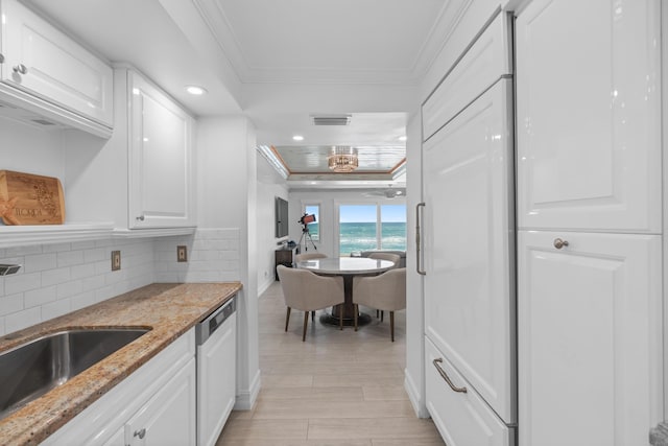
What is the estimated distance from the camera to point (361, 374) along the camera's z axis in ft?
9.30

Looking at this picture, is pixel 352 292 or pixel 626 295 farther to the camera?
pixel 352 292

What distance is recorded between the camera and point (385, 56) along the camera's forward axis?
78.3 inches

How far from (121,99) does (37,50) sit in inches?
16.8

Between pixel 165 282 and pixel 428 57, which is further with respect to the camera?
pixel 165 282

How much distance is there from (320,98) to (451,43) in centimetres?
93

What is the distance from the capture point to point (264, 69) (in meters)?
2.12

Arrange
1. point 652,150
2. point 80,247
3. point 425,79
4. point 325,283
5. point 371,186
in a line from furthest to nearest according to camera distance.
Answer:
point 371,186
point 325,283
point 425,79
point 80,247
point 652,150

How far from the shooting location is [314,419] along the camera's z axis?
2197 mm

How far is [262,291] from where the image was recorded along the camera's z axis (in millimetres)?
6023

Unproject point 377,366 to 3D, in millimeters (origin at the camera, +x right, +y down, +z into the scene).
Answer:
(412, 1361, 3002)

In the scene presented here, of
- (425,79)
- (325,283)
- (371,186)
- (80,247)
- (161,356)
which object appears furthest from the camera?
(371,186)

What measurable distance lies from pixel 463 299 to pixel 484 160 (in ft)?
2.10

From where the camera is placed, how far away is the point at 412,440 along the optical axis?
1994 mm

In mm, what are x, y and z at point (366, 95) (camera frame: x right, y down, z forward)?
(234, -904, 2240)

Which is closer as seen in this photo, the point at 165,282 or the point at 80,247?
the point at 80,247

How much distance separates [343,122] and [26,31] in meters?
1.80

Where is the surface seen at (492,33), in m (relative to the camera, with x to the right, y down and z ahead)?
(0.60, -0.72, 1.21)

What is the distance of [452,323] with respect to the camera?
1.59 metres

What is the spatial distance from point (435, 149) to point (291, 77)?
3.69 ft

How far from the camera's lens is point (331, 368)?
9.69 ft

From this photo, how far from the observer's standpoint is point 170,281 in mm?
2334

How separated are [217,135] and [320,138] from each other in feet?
3.17
